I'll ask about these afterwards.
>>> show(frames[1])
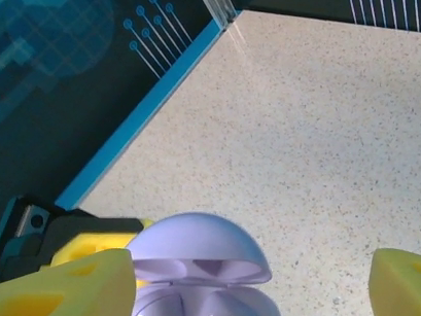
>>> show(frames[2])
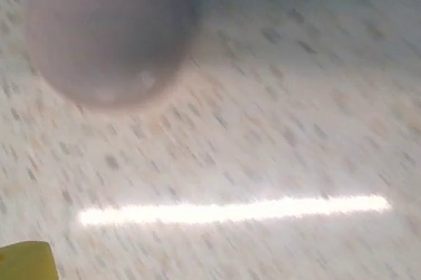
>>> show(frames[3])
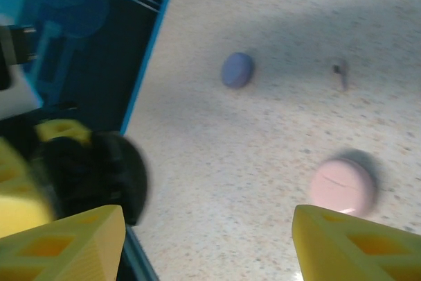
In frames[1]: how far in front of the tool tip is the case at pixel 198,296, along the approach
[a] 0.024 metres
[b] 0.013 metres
[b] 0.013 metres
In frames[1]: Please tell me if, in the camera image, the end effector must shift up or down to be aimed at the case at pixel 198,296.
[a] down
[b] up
[a] down
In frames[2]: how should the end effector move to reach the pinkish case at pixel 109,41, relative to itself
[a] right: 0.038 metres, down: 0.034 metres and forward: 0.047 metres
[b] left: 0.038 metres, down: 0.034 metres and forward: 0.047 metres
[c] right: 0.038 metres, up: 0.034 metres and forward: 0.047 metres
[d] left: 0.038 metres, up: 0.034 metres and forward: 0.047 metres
[d] left: 0.038 metres, up: 0.034 metres and forward: 0.047 metres
